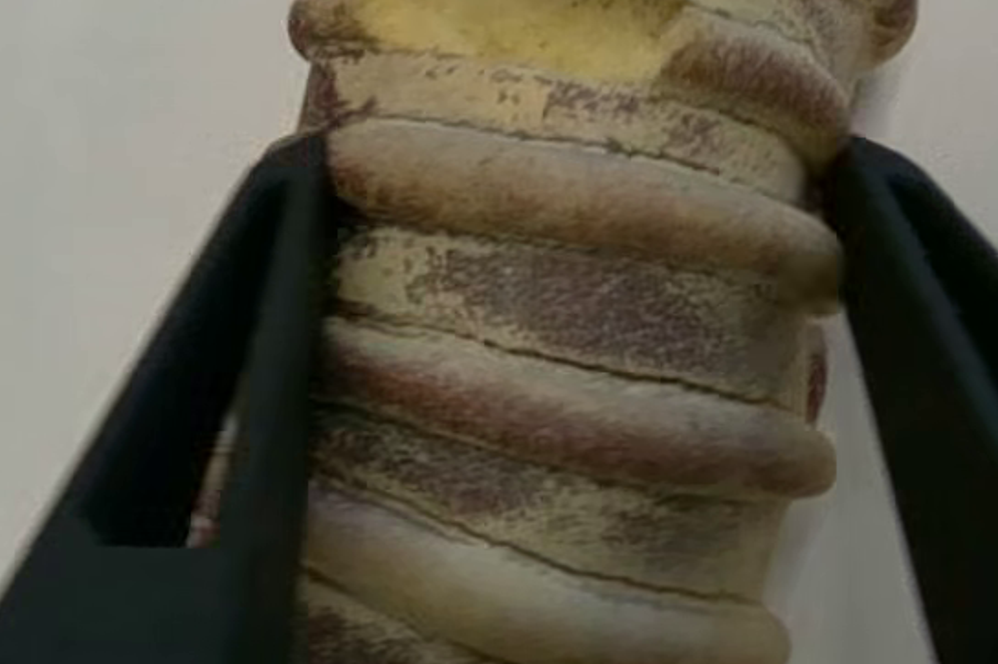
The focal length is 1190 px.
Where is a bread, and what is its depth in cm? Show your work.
Position in the image: (602, 15)
Endpoints: (331, 156), (837, 246)
Size in pixels = sqrt((837 - 331)^2 + (246 - 156)^2) = 514 px
Physical size: about 4.9 cm
Distance = focal length * physical size / size in pixels = 1190 * 4.9 / 514 = 11.3 cm
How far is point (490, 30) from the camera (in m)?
0.115
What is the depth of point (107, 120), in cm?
17.5
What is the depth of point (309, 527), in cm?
10.5
